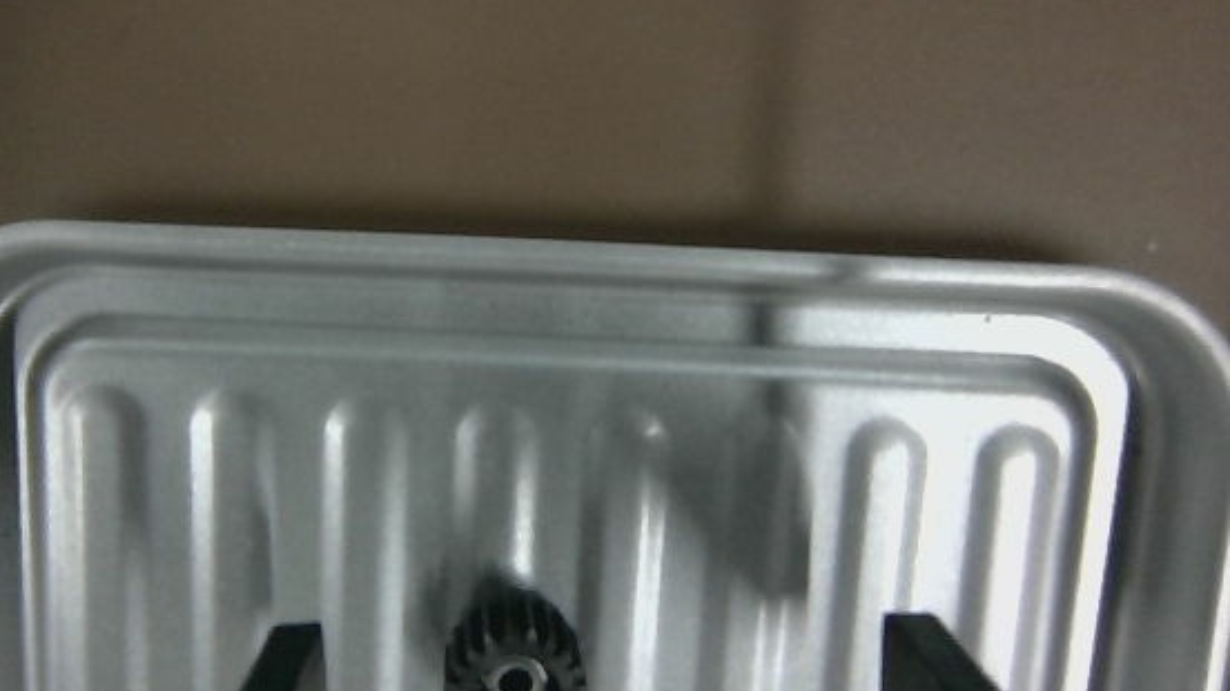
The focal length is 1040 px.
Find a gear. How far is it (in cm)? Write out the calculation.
Location: (513, 678)
Edge pixels: (446, 674), (584, 674)
Span in pixels = 584 - 446 = 138 px
Real span ~ 2.1 cm
Depth = focal length * real span / span in pixels = 1040 * 2.1 / 138 = 15.8 cm
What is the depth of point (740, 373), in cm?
15.9
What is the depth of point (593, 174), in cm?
15.7
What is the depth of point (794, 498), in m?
0.16
